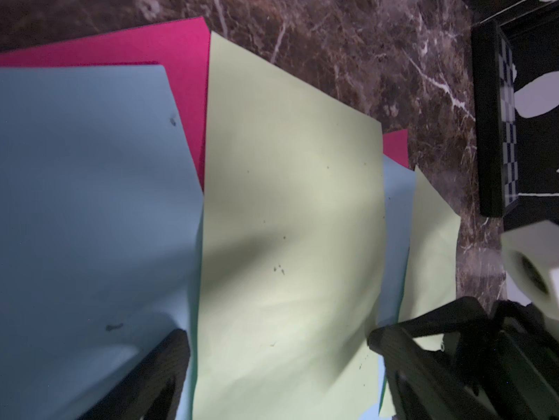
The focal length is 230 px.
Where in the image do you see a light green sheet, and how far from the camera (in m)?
[290, 182], 0.129 m

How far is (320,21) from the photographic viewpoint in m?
0.152

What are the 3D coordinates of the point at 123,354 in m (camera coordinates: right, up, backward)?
(-0.057, -0.049, -0.087)

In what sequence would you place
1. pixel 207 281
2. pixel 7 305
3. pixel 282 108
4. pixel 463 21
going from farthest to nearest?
pixel 463 21 → pixel 282 108 → pixel 207 281 → pixel 7 305

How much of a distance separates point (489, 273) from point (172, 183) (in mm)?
549

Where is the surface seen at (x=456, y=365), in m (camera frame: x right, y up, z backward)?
(0.117, -0.096, -0.157)

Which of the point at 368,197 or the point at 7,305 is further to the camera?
the point at 368,197

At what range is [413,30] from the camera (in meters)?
0.237

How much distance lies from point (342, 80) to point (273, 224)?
114mm

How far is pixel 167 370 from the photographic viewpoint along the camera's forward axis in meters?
0.081

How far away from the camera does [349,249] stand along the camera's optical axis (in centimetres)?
16.0

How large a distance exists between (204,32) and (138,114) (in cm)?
4.8

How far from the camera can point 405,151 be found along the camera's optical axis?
8.74 inches

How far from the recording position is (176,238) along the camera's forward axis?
0.097 meters

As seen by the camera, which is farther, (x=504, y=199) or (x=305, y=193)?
(x=504, y=199)

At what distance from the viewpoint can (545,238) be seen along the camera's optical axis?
0.093m

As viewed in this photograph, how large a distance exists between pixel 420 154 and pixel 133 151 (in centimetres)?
25.9

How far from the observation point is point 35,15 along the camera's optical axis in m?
0.073

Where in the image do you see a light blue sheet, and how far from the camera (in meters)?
[62,200], 0.077 meters
